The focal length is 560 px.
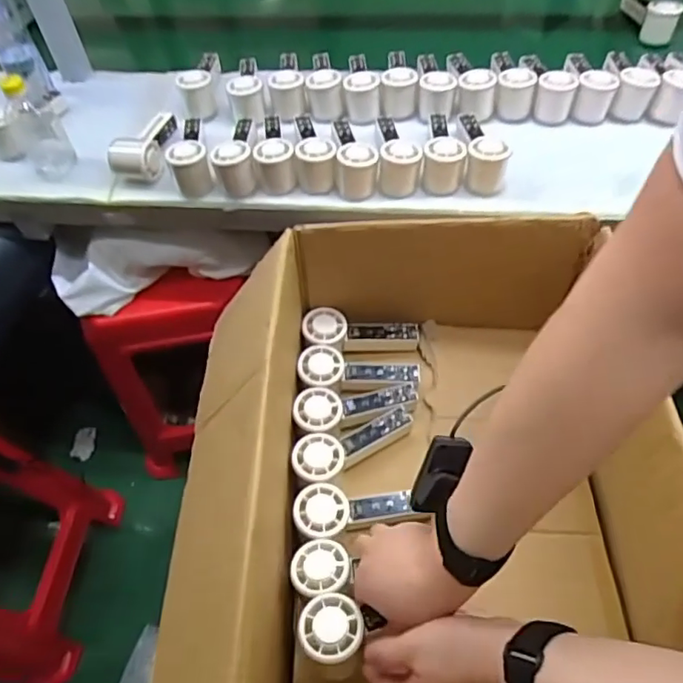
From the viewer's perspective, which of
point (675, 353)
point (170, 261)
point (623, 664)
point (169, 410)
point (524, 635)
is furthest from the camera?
point (169, 410)

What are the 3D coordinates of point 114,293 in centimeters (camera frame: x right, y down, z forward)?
(-39.5, -8.3, 96.2)

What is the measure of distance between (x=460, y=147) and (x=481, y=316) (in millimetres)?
233

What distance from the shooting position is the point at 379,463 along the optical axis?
661 millimetres

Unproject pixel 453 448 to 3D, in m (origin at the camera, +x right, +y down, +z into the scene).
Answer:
(0.088, 0.084, 0.438)

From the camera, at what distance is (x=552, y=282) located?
0.703 meters

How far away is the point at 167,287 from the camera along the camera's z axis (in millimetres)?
985

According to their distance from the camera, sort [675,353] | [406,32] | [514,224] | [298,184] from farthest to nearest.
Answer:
1. [406,32]
2. [298,184]
3. [514,224]
4. [675,353]

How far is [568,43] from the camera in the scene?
1.152 meters

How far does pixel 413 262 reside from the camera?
2.224ft

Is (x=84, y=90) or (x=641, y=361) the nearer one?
(x=641, y=361)

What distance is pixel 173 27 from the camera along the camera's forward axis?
1234 mm

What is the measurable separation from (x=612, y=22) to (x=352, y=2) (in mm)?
592

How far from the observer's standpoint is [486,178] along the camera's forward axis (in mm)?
777

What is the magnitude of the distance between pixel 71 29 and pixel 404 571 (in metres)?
1.031

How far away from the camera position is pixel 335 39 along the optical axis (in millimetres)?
1146

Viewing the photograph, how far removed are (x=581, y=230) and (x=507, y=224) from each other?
3.33 inches

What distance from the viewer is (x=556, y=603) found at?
559 mm

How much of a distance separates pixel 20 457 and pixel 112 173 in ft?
1.924

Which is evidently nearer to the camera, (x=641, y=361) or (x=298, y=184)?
(x=641, y=361)

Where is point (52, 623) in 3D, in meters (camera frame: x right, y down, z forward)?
(-0.573, 0.560, 1.104)

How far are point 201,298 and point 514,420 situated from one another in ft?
2.503

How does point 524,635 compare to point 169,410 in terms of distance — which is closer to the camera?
point 524,635
